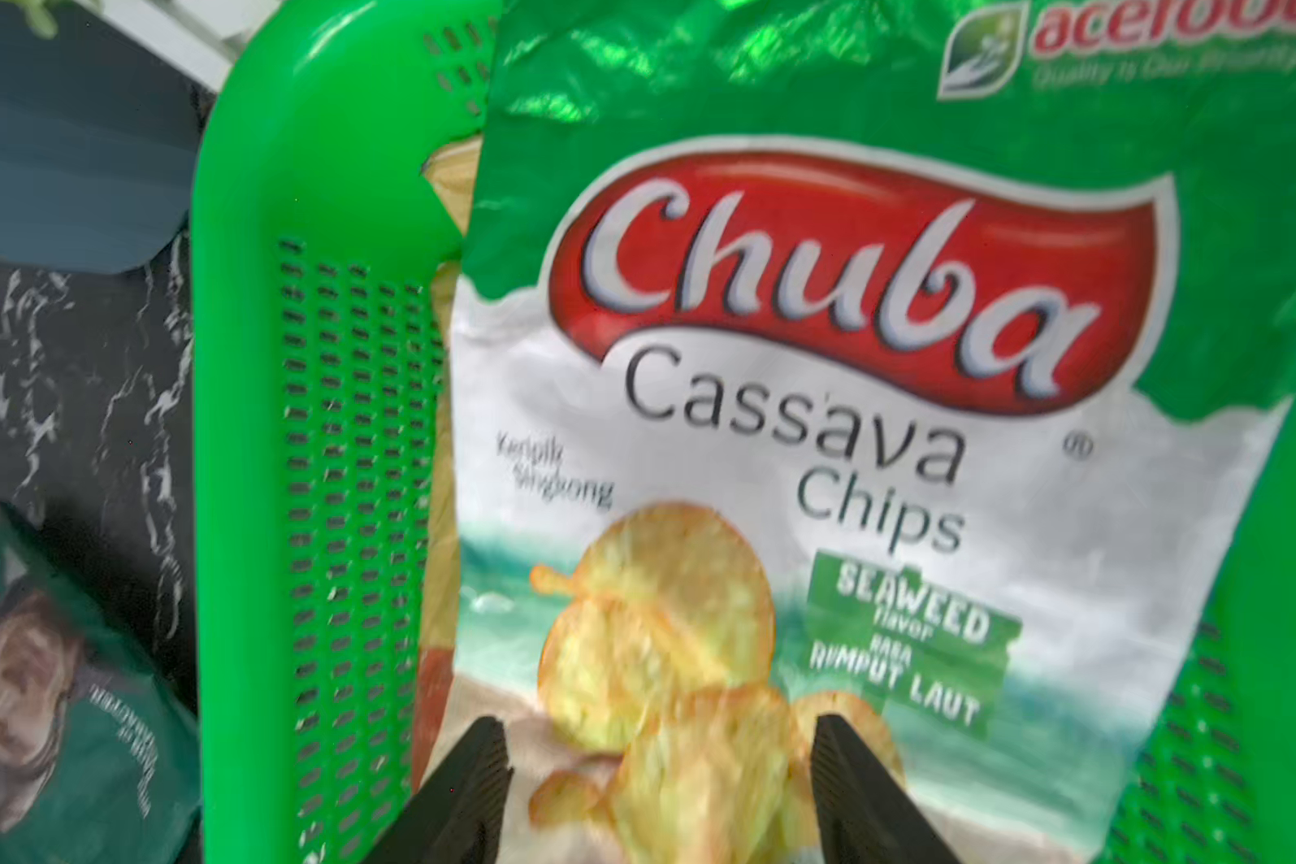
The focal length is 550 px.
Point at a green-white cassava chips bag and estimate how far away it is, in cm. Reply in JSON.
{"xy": [913, 222], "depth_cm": 12.3}
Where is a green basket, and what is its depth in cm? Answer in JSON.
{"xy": [1271, 811], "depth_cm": 10.9}
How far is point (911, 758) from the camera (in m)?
0.135
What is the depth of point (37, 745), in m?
0.255
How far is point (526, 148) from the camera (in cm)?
14.2
